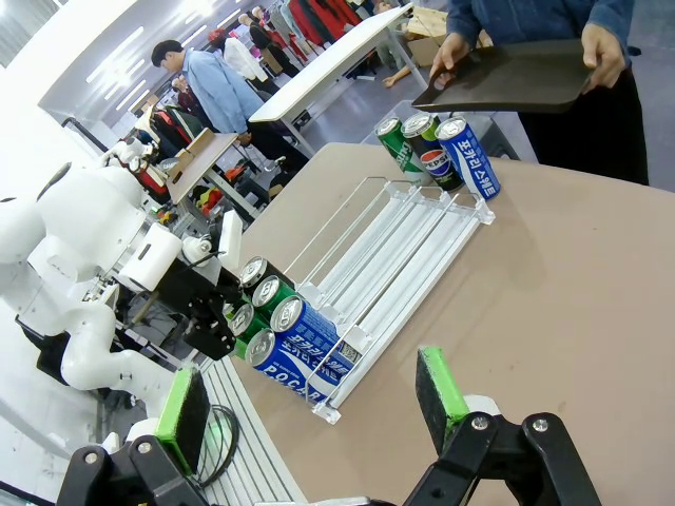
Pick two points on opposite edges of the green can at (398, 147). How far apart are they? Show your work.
True size ≈ 13.5 cm
Edge pixels: (384, 120), (419, 185)
Size in pixels = sqrt((419 - 384)^2 + (185 - 120)^2) = 74 px
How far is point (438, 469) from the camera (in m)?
0.080
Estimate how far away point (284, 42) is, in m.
3.806
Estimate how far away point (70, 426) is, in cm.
254.8
